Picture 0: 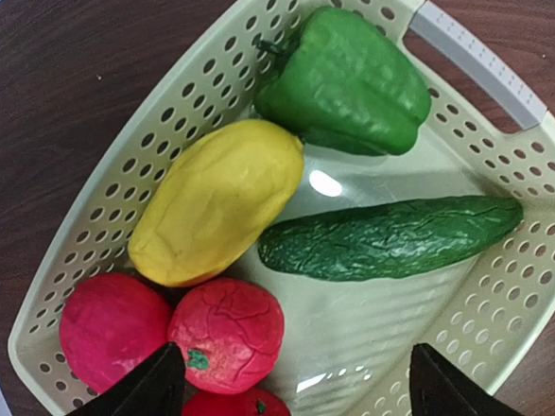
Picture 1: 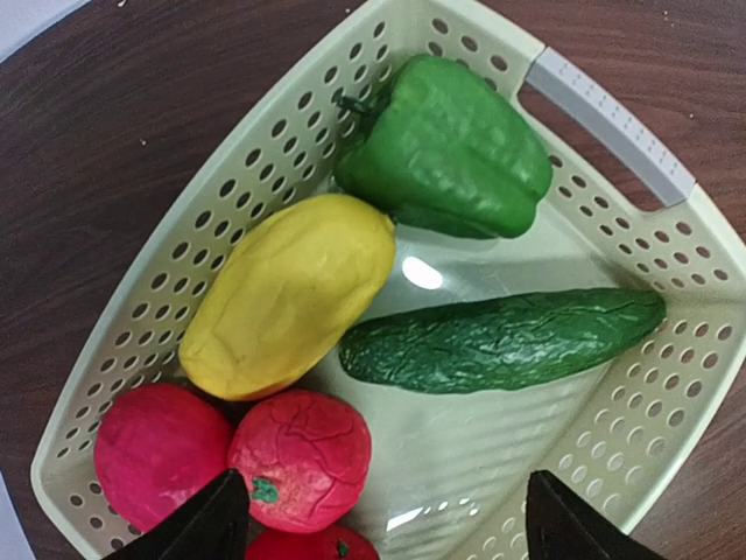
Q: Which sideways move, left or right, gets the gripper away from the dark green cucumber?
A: Left.
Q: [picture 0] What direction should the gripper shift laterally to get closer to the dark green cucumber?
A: Right.
